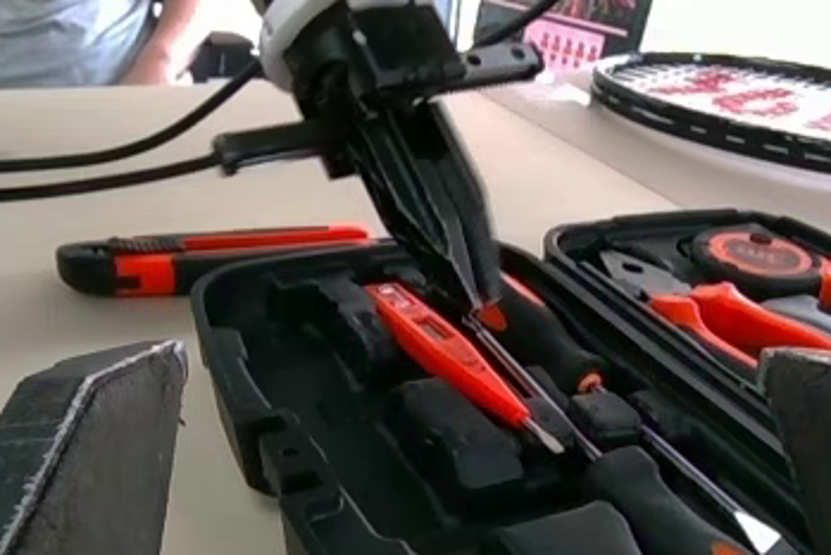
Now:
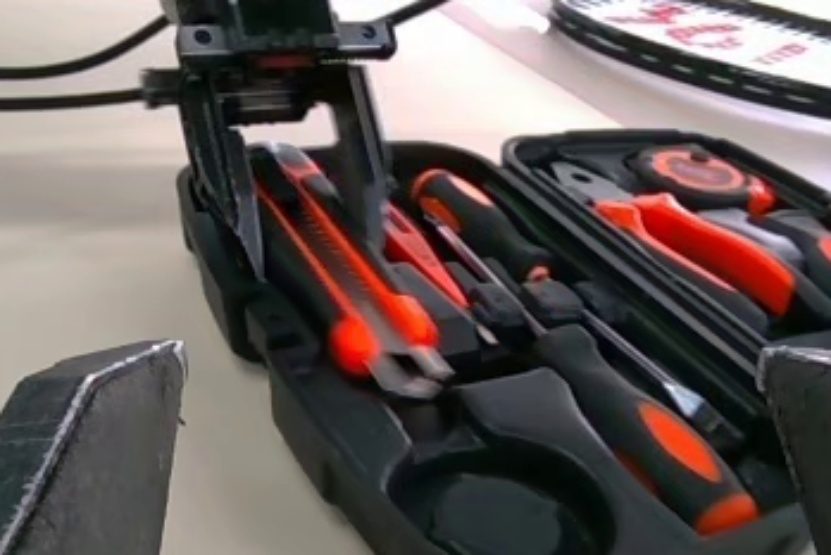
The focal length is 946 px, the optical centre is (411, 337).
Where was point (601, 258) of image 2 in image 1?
[658, 362]
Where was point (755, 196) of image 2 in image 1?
[826, 280]
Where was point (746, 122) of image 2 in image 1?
[808, 195]
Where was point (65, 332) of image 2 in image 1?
hidden
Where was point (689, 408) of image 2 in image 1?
[764, 544]
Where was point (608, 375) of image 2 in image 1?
[674, 507]
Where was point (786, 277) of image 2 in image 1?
out of view
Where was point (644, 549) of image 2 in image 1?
out of view
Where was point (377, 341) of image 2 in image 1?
moved
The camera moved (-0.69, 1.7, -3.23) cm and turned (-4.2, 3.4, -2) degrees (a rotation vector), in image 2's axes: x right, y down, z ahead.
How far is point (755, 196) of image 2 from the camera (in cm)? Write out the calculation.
Same point in image 1: (826, 280)
Lens distortion: small
Without the rotation = (826, 280) rotated by (4.2, -3.4, 2) degrees = (766, 226)
Parallax in y = 226 - 196 = 30 px
Pixels from centre = 226 - 337 = -111 px
Depth = (focal length * move down - pixels from centre * move ahead) / parallax = (946 * 1.7 - (-111) * (-3.23)) / 30 = (1608.2 - 358.53) / 30 = 1249.67 / 30 = 41.7 cm
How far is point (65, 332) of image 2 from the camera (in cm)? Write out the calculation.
Same point in image 1: hidden, so can't triangulate
Depth: about 29.9 cm
